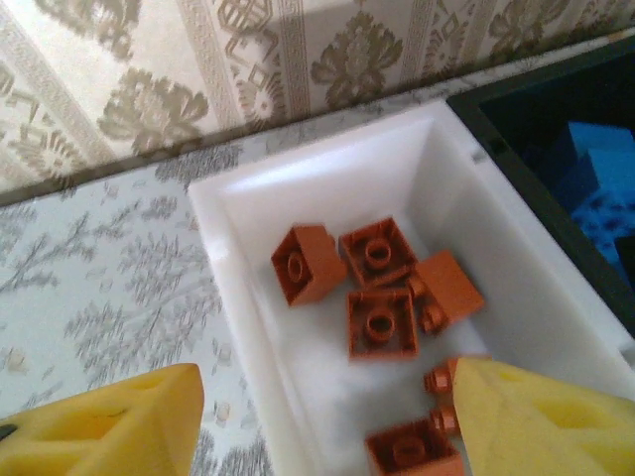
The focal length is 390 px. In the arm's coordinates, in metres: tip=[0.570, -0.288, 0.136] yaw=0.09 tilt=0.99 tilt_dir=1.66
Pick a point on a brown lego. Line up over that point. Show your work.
Brown lego: at (382, 327)
Going straight down, the gripper lands at: (328, 421)
Offset right in the image ≈ 0.027 m
Offset up in the image ≈ 0.040 m
Image right, in the arm's axes = (cos(yaw), sin(yaw)) = (cos(0.09), sin(0.09)) = (0.996, 0.090)
Image up, in the arm's axes = (-sin(yaw), cos(yaw)) = (-0.090, 0.996)
Move = offset right × image right + offset up × image up = 0.027 × (0.996, 0.090) + 0.040 × (-0.090, 0.996) = (0.023, 0.042) m
Target = tip + move = (0.570, -0.288) + (0.023, 0.042) = (0.593, -0.246) m
Distance to move = √(0.023² + 0.042²) = 0.048 m
Lined up already (within 0.02 m)? 0.048 ≥ 0.02, so no
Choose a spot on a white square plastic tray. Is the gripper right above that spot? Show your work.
White square plastic tray: at (413, 166)
Going straight down, the gripper lands at: (328, 421)
Offset right in the image ≈ 0.044 m
Offset up in the image ≈ 0.110 m
Image right, in the arm's axes = (cos(yaw), sin(yaw)) = (cos(0.09), sin(0.09)) = (0.996, 0.090)
Image up, in the arm's axes = (-sin(yaw), cos(yaw)) = (-0.090, 0.996)
Move = offset right × image right + offset up × image up = 0.044 × (0.996, 0.090) + 0.110 × (-0.090, 0.996) = (0.034, 0.114) m
Target = tip + move = (0.570, -0.288) + (0.034, 0.114) = (0.604, -0.174) m
Distance to move = √(0.034² + 0.114²) = 0.119 m
Lined up (within 0.02 m)? 0.119 ≥ 0.02, so no
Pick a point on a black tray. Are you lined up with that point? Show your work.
Black tray: at (514, 113)
Going straight down, the gripper lands at: (328, 421)
Offset right in the image ≈ 0.095 m
Offset up in the image ≈ 0.131 m
Image right, in the arm's axes = (cos(yaw), sin(yaw)) = (cos(0.09), sin(0.09)) = (0.996, 0.090)
Image up, in the arm's axes = (-sin(yaw), cos(yaw)) = (-0.090, 0.996)
Move = offset right × image right + offset up × image up = 0.095 × (0.996, 0.090) + 0.131 × (-0.090, 0.996) = (0.083, 0.139) m
Target = tip + move = (0.570, -0.288) + (0.083, 0.139) = (0.653, -0.149) m
Distance to move = √(0.083² + 0.139²) = 0.162 m
Lined up (within 0.02 m)? 0.162 ≥ 0.02, so no
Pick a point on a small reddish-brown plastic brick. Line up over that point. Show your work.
Small reddish-brown plastic brick: at (310, 267)
Going straight down, the gripper lands at: (328, 421)
Offset right in the image ≈ -0.007 m
Offset up in the image ≈ 0.064 m
Image right, in the arm's axes = (cos(yaw), sin(yaw)) = (cos(0.09), sin(0.09)) = (0.996, 0.090)
Image up, in the arm's axes = (-sin(yaw), cos(yaw)) = (-0.090, 0.996)
Move = offset right × image right + offset up × image up = -0.007 × (0.996, 0.090) + 0.064 × (-0.090, 0.996) = (-0.013, 0.063) m
Target = tip + move = (0.570, -0.288) + (-0.013, 0.063) = (0.557, -0.225) m
Distance to move = √((-0.013)² + 0.063²) = 0.064 m
Lined up already (within 0.02 m)? 0.064 ≥ 0.02, so no
